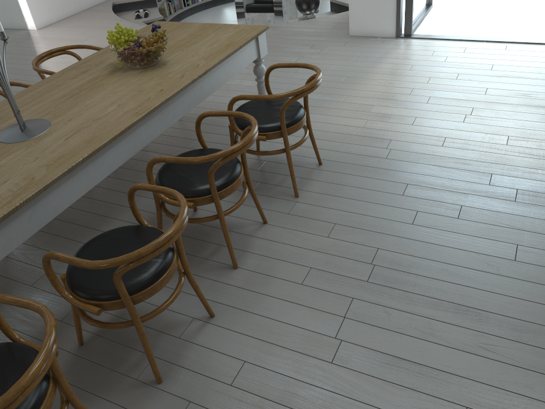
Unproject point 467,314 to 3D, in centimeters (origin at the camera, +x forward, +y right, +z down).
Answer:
(238, 90, 51)

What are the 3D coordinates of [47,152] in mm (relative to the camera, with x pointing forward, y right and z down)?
(2414, -1060, -244)

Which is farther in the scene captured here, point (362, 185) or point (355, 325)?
point (362, 185)

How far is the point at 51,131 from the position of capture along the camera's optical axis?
2603 mm

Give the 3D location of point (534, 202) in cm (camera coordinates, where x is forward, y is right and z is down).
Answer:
(298, 152, -1)

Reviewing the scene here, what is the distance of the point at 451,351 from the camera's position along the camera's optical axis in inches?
87.7

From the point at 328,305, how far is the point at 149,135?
4.27 feet

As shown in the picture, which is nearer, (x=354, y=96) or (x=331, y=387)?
(x=331, y=387)

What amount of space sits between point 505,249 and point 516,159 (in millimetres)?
933

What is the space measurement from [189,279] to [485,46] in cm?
408

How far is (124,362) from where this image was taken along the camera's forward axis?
2.38 meters

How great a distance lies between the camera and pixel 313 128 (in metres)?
4.01

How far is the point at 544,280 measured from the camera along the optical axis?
2493 mm

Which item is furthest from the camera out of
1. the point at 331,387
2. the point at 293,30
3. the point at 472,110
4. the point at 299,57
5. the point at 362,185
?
the point at 293,30

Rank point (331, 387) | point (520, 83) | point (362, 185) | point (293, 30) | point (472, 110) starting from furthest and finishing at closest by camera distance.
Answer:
point (293, 30) > point (520, 83) > point (472, 110) > point (362, 185) > point (331, 387)

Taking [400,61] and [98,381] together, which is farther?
[400,61]

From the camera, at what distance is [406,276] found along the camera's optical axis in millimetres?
2620

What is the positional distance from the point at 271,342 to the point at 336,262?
61 cm

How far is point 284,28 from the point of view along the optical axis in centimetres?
617

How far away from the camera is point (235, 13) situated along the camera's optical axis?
9465mm

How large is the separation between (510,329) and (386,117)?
2.15 meters

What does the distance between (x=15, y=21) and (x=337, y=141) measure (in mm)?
6008

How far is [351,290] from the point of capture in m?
2.58
